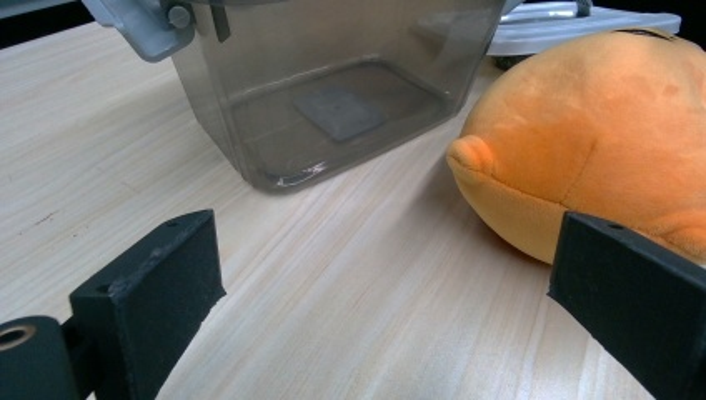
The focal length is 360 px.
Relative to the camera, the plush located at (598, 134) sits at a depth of 14 centimetres.
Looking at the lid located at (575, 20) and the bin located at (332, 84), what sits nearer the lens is the bin.
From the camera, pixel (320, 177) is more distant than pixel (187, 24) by 9 centimetres.
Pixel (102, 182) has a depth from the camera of 24 centimetres.
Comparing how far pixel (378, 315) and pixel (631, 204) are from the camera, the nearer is pixel (631, 204).
